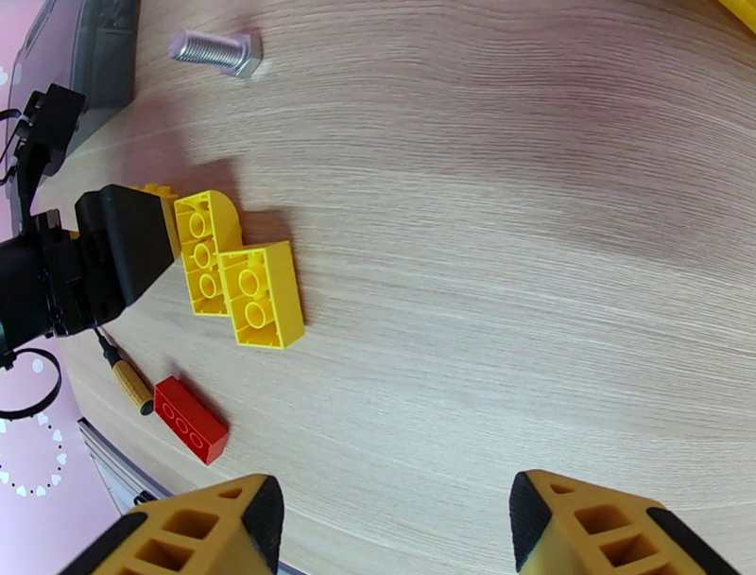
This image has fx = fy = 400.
Discarding the one that sits higher in the picture, which of the silver bolt near 214,49 or the yellow bricks near 249,284 is kept?
=> The yellow bricks.
Of the gripper's right or left sides in the wrist camera view, which one has the silver bolt near 214,49?
=> Left.
